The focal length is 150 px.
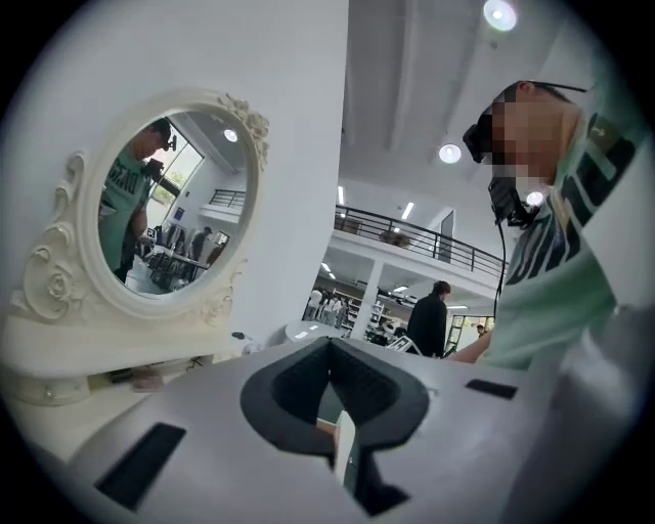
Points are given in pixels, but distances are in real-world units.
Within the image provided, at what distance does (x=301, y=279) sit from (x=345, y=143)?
17.194 ft

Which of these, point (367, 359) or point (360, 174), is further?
point (360, 174)

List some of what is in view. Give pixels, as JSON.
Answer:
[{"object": "mirror", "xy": [165, 210]}]

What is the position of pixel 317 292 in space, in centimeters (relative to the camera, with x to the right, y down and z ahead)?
(-37.2, 120.1, 615.4)

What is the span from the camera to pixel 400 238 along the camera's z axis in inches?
166.17

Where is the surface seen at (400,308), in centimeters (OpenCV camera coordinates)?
(193.7, 121.4, 375.2)

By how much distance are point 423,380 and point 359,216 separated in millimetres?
4856

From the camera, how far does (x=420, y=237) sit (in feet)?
13.544

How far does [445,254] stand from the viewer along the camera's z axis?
12.316 feet

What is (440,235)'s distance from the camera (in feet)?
12.654

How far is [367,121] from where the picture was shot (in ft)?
12.248

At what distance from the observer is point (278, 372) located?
63 millimetres

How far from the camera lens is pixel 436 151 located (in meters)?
3.612

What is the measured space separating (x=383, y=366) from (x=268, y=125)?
69.6 centimetres

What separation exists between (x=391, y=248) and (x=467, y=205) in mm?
3539

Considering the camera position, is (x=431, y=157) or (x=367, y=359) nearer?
(x=367, y=359)

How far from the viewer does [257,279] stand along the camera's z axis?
0.752m

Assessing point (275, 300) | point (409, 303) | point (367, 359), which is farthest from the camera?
point (409, 303)
